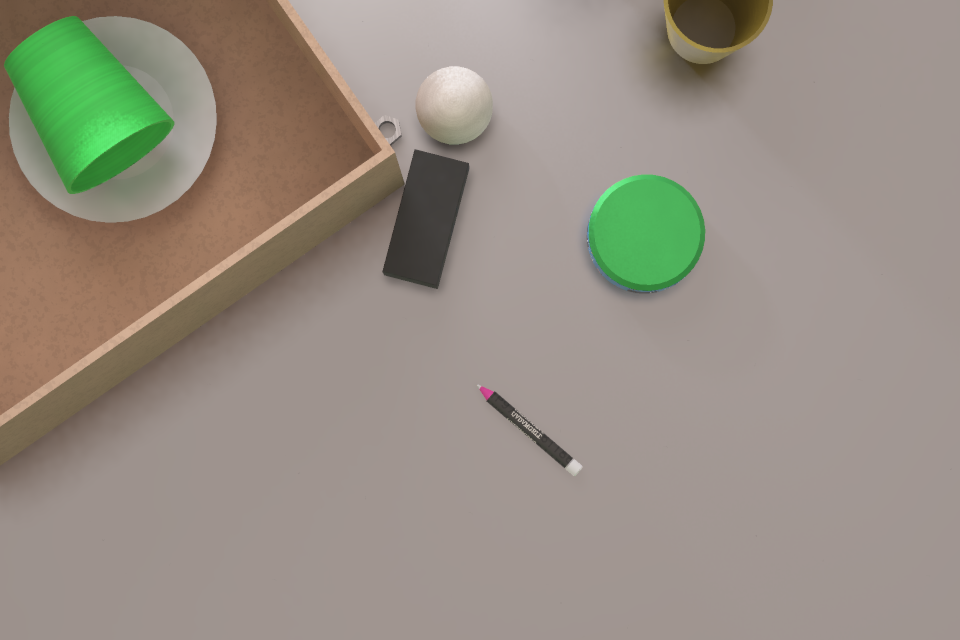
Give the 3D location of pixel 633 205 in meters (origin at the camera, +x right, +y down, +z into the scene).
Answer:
(0.111, -0.083, 1.539)

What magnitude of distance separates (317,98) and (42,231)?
22.6cm

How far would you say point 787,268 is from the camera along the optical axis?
157.1 cm

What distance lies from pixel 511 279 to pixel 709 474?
0.671 ft

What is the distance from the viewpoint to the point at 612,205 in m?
1.54

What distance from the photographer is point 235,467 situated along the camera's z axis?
1.56 metres

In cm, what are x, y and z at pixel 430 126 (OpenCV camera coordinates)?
(-3.6, -14.0, 153.5)

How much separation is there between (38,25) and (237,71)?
0.500 feet

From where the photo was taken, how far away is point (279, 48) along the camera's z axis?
62.17 inches

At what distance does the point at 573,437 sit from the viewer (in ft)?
5.13

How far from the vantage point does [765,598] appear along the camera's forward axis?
155.6 centimetres

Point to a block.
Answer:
[426, 219]

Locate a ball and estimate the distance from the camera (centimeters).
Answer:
(454, 105), 152.2 centimeters

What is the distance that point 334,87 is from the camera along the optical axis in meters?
1.46

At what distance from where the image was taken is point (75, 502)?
5.126 ft

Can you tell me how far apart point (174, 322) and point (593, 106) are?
1.161 feet
